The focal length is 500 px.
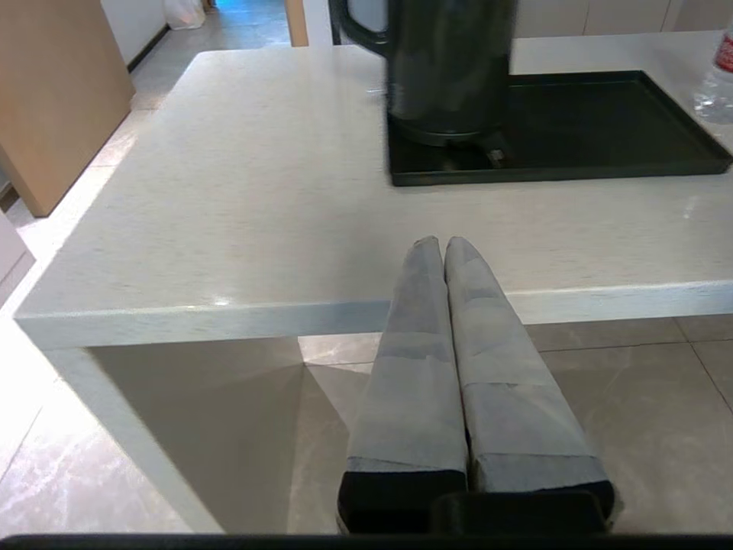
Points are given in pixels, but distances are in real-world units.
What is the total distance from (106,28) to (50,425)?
2.15 metres

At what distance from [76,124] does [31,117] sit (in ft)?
0.98

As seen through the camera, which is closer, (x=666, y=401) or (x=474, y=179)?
(x=474, y=179)

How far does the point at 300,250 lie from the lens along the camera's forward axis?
0.43 metres

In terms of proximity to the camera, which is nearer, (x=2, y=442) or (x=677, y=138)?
(x=677, y=138)

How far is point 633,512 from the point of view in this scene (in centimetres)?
102.7

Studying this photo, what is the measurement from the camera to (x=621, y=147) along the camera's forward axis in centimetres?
52.9

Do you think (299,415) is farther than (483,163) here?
Yes

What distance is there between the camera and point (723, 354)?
51.09 inches

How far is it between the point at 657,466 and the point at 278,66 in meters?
1.16

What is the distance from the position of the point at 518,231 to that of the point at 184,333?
296 millimetres

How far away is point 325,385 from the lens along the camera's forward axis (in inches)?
52.63

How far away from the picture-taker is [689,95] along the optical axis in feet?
2.05

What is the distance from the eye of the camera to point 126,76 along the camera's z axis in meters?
2.76

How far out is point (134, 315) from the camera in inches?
15.43

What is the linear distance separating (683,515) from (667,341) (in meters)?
0.49

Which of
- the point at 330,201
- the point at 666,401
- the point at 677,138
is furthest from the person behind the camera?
the point at 666,401

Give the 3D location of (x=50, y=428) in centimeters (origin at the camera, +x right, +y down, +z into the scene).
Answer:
(-81.1, 39.5, 130.0)

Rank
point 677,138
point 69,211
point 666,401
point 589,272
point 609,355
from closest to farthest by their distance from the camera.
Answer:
point 589,272
point 677,138
point 666,401
point 609,355
point 69,211

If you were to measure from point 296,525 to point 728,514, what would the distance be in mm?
941

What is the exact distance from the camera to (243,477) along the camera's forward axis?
81.5 cm

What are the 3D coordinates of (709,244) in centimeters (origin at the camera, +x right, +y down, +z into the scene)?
(29.6, -2.7, 40.8)

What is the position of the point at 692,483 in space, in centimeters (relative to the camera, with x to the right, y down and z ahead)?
(74.0, 47.5, 106.4)
